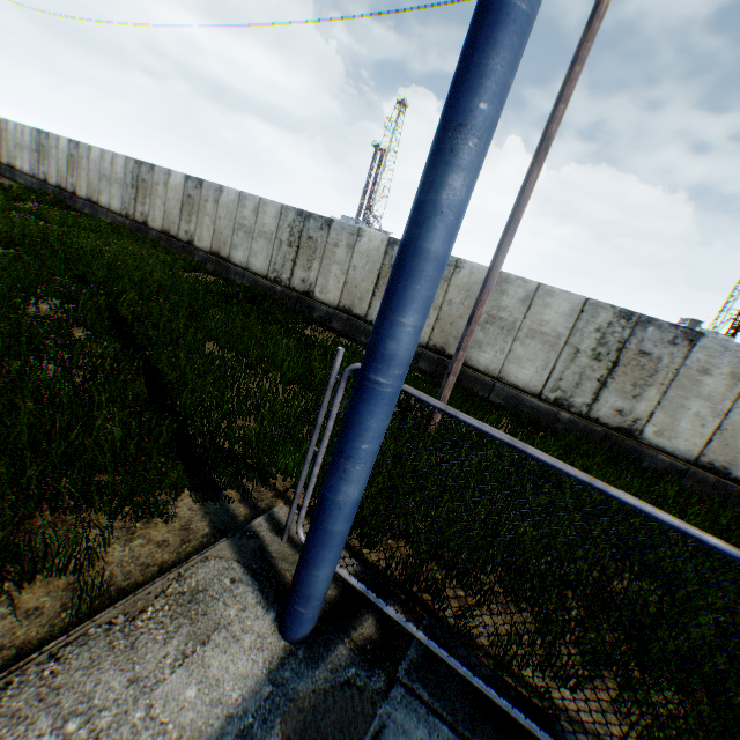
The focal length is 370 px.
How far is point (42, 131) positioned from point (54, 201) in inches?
208

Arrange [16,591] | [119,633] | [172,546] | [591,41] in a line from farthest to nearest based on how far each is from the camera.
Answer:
1. [591,41]
2. [172,546]
3. [16,591]
4. [119,633]

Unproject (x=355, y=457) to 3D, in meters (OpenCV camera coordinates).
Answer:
(-0.10, 0.58, 2.47)

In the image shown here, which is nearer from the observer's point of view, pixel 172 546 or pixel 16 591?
pixel 16 591

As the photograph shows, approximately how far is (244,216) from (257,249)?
1491 mm

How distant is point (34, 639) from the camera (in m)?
2.67

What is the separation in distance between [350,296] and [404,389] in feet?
34.5

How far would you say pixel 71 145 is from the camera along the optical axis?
69.8 feet

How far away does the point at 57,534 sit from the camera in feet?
11.0

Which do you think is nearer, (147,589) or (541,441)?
(147,589)

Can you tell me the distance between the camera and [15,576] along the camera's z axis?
2943mm

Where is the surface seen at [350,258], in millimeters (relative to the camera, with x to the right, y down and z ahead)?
(-667, -3899, 12930)

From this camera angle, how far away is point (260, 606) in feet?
10.6

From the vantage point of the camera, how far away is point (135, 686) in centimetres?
246

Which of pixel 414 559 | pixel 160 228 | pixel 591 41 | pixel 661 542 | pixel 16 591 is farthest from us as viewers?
pixel 160 228

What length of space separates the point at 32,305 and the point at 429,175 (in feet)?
31.4

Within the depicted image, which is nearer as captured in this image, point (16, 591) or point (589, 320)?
point (16, 591)

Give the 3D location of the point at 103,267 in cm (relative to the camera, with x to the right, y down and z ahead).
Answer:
(-831, -319, 1154)

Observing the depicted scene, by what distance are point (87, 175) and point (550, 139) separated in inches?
986

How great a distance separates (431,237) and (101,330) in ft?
24.8

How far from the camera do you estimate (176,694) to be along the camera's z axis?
8.17ft

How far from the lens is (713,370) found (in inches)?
335

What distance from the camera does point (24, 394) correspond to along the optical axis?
475 cm
